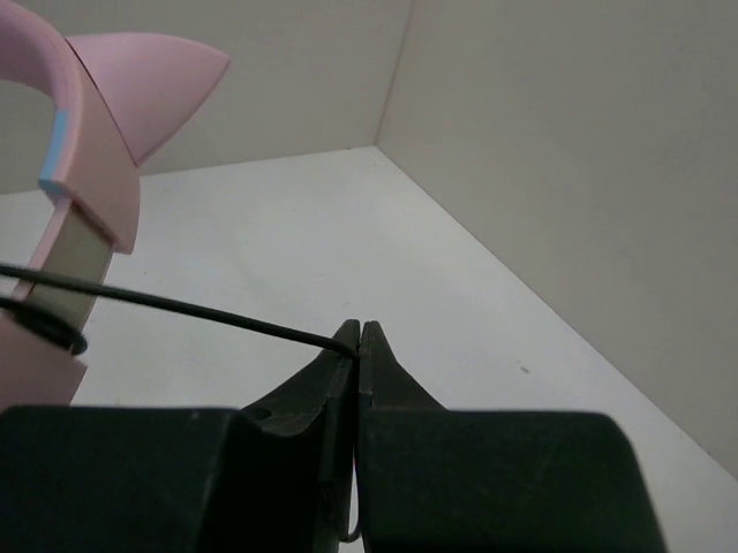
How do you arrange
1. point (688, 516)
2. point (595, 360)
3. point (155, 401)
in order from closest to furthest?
point (155, 401) < point (688, 516) < point (595, 360)

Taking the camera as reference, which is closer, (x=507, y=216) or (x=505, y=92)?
(x=505, y=92)

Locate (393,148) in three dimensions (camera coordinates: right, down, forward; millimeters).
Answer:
(30, -260, 941)

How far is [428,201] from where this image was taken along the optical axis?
2.880 ft

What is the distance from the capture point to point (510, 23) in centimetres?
65.9

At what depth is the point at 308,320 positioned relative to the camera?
1.955ft

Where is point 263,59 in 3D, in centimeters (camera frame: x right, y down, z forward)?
(-18.3, -33.9, 71.1)

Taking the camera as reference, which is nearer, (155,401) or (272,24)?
(155,401)

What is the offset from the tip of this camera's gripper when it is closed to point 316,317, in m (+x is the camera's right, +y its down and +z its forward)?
(-0.077, 0.040, 0.454)

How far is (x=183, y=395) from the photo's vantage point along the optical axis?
0.480 metres

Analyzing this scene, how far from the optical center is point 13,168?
1.981 ft

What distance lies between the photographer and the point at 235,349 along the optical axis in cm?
53.6

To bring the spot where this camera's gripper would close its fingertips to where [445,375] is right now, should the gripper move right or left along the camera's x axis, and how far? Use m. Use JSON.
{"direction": "right", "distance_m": 0.092}

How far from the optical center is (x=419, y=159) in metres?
0.890

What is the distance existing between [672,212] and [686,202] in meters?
0.020

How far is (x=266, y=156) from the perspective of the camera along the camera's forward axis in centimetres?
84.1

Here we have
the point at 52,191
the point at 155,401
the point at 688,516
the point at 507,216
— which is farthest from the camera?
the point at 507,216

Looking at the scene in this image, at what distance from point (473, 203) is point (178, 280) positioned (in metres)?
0.504

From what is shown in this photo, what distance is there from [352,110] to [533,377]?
1.961 ft

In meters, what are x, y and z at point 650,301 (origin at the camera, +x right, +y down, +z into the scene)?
(0.368, 0.038, 0.607)

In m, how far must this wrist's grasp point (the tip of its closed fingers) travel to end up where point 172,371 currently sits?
0.422

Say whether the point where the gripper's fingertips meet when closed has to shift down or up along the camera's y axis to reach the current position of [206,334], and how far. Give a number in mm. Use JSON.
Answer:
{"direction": "down", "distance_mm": 55}

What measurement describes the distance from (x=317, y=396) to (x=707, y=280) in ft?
2.033

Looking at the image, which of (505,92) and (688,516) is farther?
(505,92)

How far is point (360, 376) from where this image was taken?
9.6 centimetres

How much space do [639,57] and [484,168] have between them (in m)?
0.279

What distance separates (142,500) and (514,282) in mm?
772
